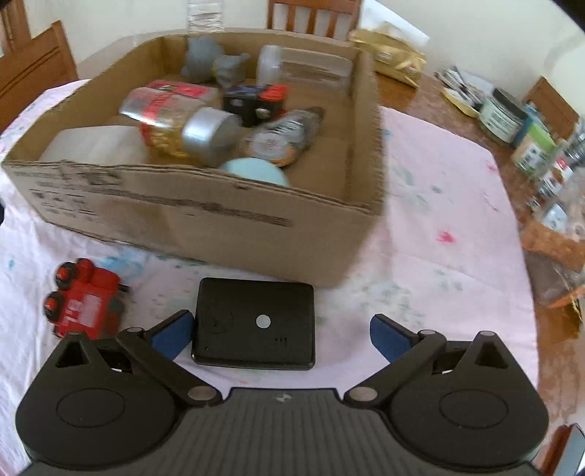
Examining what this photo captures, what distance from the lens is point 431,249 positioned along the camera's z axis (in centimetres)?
18.9

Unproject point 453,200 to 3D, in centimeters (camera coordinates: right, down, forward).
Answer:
(16.1, -4.8, 22.0)

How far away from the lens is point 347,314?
159 millimetres

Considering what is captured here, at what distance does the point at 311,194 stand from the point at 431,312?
12.8cm

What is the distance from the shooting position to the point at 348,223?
0.10 meters

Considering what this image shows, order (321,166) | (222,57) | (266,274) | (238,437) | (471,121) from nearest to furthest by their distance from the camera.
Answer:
(238,437) < (266,274) < (321,166) < (222,57) < (471,121)

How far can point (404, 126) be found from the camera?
10.74 inches

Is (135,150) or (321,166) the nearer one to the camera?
(135,150)

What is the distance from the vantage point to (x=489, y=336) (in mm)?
73

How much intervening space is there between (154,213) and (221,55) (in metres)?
0.22

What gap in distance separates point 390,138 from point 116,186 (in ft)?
0.84

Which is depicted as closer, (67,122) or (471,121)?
(67,122)

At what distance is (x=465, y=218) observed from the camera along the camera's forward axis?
0.21 m

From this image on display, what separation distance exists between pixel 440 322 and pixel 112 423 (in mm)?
187

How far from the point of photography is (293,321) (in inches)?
5.39

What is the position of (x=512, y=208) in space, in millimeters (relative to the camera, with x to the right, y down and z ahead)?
(268, -50, 232)

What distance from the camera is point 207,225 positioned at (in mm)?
123

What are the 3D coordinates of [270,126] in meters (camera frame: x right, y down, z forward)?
(-0.010, -0.095, 0.192)

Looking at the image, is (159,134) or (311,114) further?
(311,114)

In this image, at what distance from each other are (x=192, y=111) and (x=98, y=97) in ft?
0.44

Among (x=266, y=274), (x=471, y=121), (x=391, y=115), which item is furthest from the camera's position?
(x=471, y=121)

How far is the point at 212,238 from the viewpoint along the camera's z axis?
5.23 inches

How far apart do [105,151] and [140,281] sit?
0.287 feet
